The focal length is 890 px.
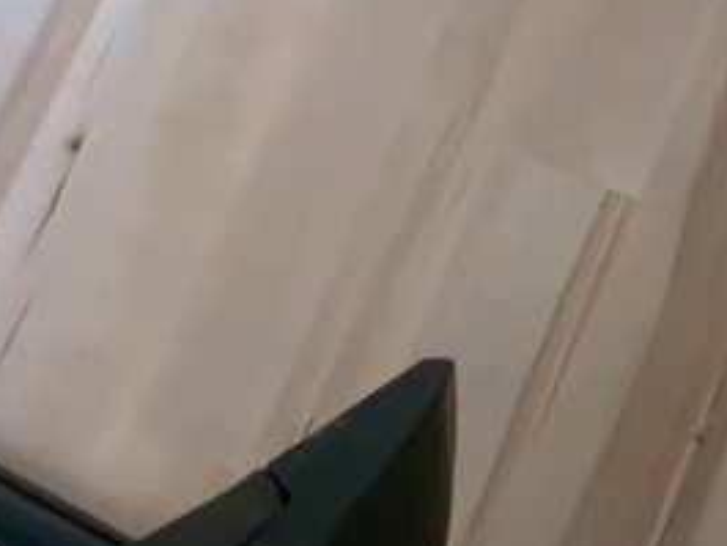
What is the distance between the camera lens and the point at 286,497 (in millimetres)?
73

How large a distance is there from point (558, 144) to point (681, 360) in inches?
3.32

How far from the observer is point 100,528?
1.103 feet

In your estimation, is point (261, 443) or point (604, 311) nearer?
point (604, 311)

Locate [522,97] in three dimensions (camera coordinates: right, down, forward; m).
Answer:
(0.055, -0.061, 0.305)

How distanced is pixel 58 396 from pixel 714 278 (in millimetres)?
239

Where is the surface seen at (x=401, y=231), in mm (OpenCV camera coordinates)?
(15, -14, 314)

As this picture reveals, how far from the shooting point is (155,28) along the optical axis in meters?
0.362

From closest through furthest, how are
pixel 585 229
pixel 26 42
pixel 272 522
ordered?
pixel 272 522 < pixel 585 229 < pixel 26 42

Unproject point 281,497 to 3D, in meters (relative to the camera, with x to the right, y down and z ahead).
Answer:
(-0.006, 0.018, 0.074)

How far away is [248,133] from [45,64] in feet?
0.304

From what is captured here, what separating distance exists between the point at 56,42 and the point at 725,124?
0.259m

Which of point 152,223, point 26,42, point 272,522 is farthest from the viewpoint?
point 26,42

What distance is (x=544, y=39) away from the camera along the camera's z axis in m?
0.304

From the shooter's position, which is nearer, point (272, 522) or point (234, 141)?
point (272, 522)

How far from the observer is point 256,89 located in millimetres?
342

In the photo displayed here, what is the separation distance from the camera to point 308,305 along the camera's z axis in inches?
12.73

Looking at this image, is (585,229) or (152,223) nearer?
(585,229)

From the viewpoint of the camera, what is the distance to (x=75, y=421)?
0.351 m

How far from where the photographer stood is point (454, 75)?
31.5 centimetres

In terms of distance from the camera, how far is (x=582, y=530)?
0.913 feet

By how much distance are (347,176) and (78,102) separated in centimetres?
11.5

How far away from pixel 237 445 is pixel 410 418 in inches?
9.73
